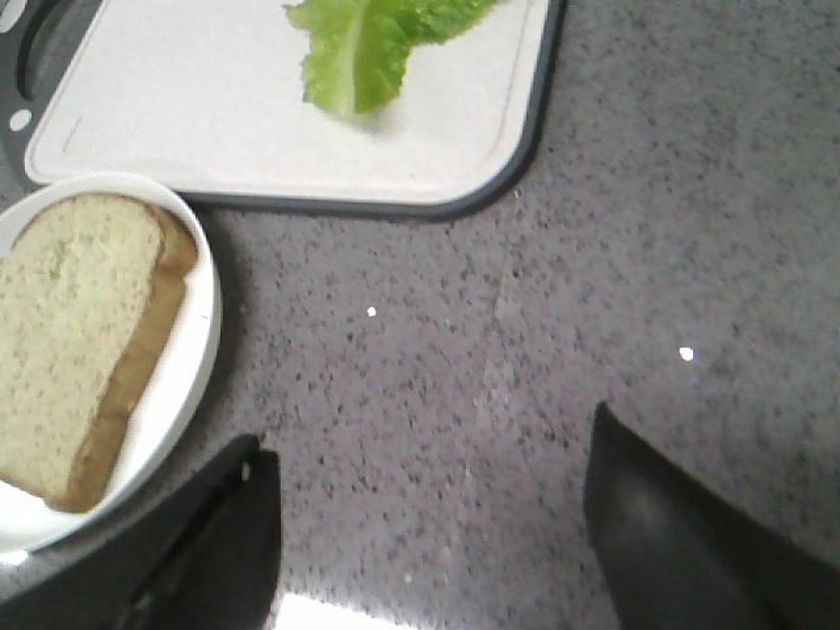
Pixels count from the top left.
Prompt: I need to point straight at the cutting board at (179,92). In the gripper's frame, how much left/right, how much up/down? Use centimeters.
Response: 14.1 cm to the left and 5.1 cm up

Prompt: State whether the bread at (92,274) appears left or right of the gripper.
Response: left

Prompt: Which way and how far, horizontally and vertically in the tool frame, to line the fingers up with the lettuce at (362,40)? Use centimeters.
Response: 3.0 cm to the left and 7.8 cm up

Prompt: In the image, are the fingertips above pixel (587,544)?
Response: yes

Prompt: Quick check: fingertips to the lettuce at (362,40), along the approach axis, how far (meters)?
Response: 0.239 m

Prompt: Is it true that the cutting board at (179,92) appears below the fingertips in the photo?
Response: no

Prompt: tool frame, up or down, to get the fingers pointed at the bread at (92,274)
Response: down

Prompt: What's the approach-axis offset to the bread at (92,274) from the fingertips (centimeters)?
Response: 19.5 cm

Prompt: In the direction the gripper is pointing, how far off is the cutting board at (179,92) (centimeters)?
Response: 29.1 cm

